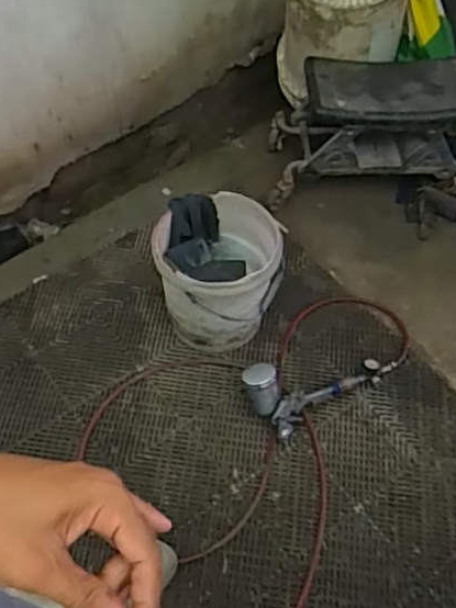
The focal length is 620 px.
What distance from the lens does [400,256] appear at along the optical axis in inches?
73.08

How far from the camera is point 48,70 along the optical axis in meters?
1.734

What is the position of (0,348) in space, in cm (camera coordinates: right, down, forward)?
(-61.5, 12.1, 165.2)

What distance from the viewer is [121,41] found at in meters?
1.835

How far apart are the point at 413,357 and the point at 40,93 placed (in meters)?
1.251

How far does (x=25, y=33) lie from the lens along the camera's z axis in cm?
162.1

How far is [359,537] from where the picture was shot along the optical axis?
138.1cm

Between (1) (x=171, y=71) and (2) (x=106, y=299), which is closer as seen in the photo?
(2) (x=106, y=299)

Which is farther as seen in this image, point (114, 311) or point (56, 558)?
point (114, 311)

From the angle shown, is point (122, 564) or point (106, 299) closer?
point (122, 564)

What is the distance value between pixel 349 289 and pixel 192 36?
959 mm

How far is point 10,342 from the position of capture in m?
1.663

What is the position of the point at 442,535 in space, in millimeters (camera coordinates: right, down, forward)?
(473, 513, 1384)

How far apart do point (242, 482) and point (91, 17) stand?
1291mm

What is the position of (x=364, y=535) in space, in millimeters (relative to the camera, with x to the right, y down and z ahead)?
(303, 517, 1385)

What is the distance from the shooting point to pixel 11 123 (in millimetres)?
1766

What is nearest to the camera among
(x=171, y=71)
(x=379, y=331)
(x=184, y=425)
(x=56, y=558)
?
(x=56, y=558)

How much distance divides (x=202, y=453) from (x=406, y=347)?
60.1 cm

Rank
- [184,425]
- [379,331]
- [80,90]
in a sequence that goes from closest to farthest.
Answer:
[184,425]
[379,331]
[80,90]

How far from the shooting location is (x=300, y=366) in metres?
1.619

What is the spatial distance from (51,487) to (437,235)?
1.736 meters

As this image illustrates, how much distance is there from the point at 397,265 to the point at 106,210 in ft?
2.956

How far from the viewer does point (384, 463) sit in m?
1.469
